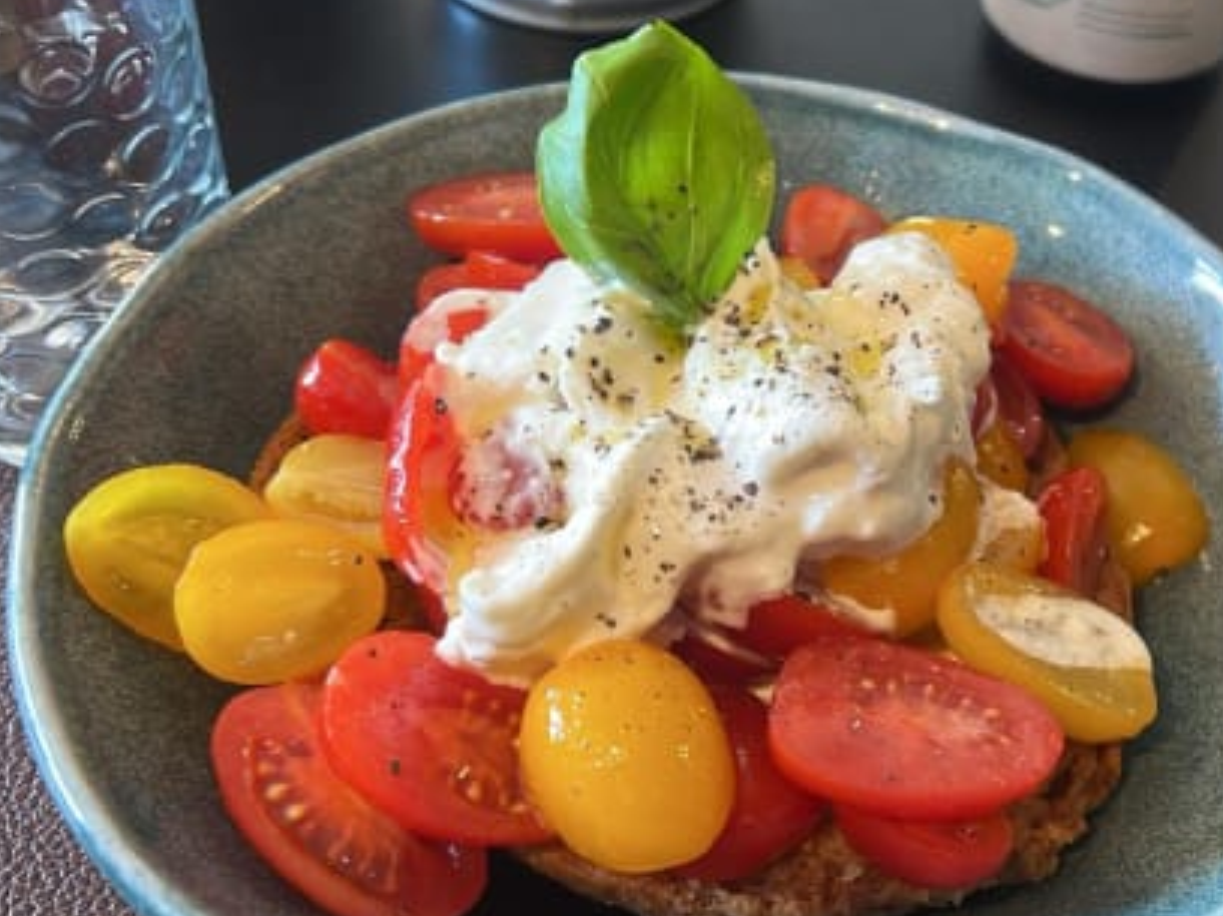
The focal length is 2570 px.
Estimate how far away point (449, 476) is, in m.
0.346
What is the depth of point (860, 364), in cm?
35.4
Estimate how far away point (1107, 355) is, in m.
0.401
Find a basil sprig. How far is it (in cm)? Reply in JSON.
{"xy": [656, 172], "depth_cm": 34.8}
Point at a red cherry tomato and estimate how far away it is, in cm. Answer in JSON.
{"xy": [905, 731], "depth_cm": 33.4}
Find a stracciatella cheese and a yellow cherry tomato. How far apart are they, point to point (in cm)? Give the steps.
Stracciatella cheese: pixel (698, 445), depth ≈ 34.2 cm
Yellow cherry tomato: pixel (626, 758), depth ≈ 32.0 cm
Offset across the image ≈ 4.0 cm
Depth offset = 34.2 - 32.0 = 2.2 cm
Distance = √(offset across the image² + depth offset²) = √(4.0² + 2.2²) = 4.6 cm
